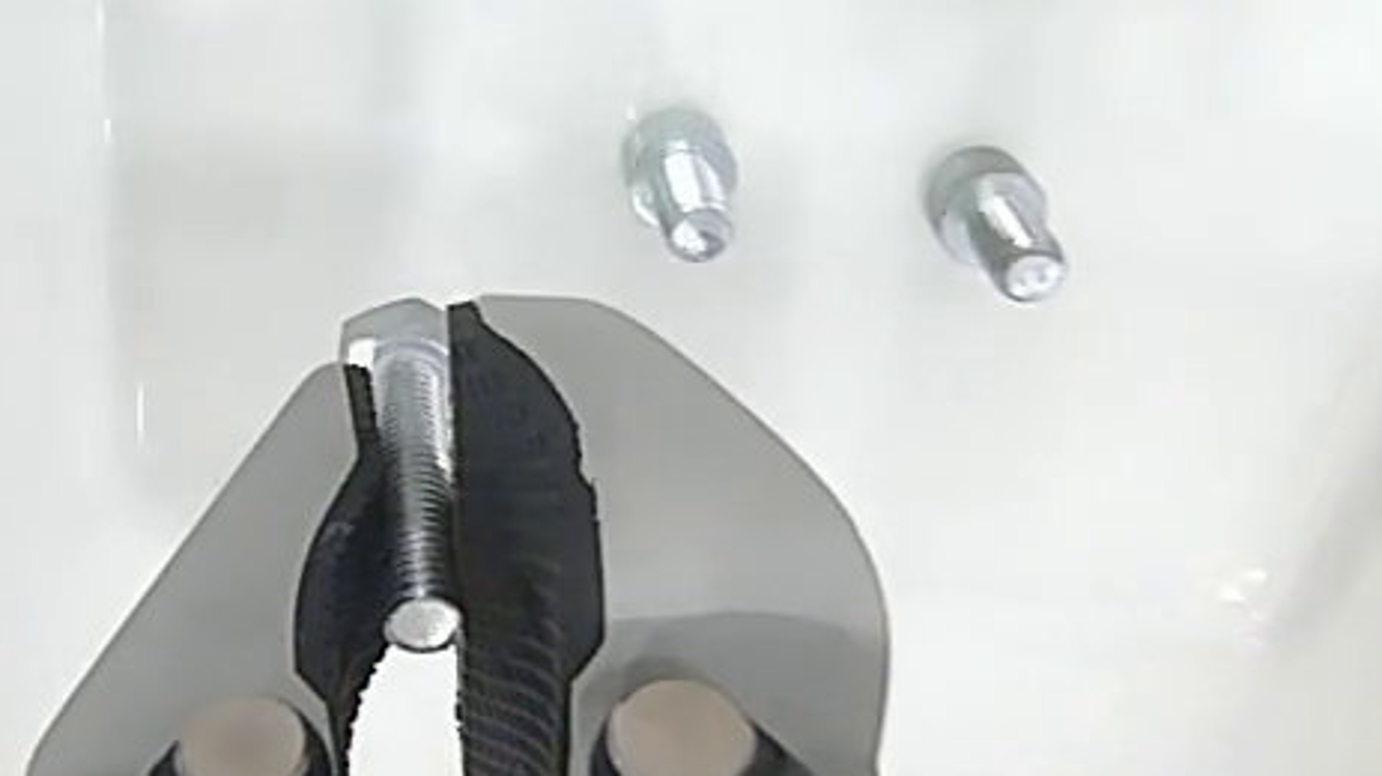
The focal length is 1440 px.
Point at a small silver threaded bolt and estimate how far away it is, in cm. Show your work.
Position in the image: (407, 350)
Endpoints: (391, 306), (421, 651)
Size in the image = √((421 - 391)² + (651 - 306)²) = 346 px
Actual size ≈ 2.9 cm
Distance = focal length · actual size / size in the image = 1440 · 2.9 / 346 = 12.1 cm
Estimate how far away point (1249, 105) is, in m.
0.166
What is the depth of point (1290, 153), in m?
0.169
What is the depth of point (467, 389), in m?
0.121
